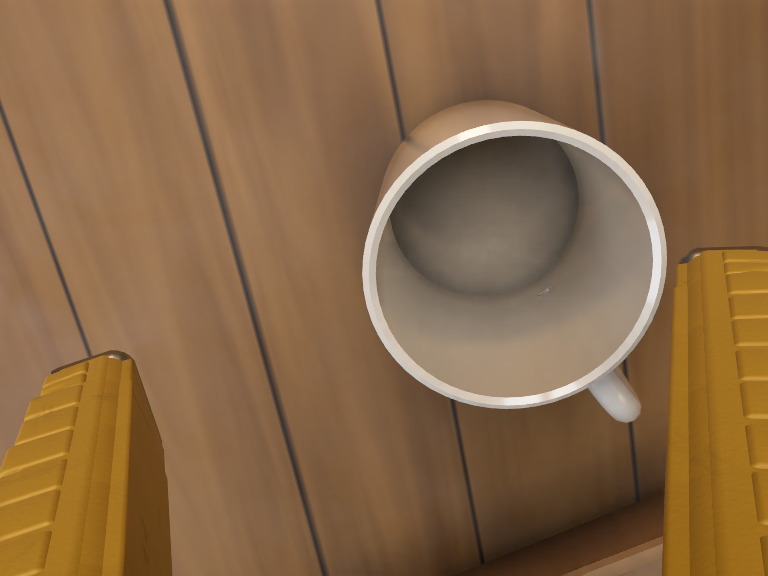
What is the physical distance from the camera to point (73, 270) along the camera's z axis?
321 mm

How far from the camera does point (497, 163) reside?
0.961ft

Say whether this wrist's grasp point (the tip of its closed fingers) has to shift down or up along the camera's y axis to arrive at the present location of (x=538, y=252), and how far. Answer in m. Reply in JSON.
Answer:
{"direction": "up", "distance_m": 0.031}

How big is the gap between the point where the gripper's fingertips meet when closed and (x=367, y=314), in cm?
15.6

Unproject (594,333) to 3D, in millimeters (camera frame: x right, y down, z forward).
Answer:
(70, 15, 240)

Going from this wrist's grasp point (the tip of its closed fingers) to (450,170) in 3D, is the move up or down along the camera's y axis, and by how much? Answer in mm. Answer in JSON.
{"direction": "up", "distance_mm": 64}

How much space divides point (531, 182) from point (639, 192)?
9.2 cm

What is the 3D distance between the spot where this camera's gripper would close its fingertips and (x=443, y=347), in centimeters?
8.7

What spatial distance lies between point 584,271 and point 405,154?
0.086 metres

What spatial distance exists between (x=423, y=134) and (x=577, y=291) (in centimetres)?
8.3

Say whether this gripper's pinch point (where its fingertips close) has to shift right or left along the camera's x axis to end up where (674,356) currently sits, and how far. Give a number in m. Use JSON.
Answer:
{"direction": "right", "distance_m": 0.042}

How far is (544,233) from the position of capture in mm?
302

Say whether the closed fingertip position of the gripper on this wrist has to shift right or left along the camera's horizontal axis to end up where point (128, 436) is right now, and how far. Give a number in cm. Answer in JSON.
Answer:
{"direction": "left", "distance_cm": 5.0}

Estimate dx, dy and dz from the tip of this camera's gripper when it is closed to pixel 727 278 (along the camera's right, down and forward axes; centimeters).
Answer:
(5.9, -1.8, -3.3)

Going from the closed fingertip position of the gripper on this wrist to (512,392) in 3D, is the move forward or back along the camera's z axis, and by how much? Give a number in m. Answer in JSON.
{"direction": "forward", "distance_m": 0.064}

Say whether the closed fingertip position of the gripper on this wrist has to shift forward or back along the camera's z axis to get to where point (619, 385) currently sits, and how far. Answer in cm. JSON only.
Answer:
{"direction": "forward", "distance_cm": 7.2}

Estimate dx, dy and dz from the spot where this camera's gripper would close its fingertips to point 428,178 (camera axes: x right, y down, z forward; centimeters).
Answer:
(1.3, -6.1, 12.8)

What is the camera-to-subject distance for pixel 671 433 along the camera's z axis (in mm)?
97

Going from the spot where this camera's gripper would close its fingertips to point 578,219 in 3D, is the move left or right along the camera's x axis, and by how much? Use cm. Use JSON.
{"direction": "right", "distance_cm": 7.5}

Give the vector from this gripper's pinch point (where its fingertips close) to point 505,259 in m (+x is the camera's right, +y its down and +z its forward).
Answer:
(0.047, -0.028, 0.139)
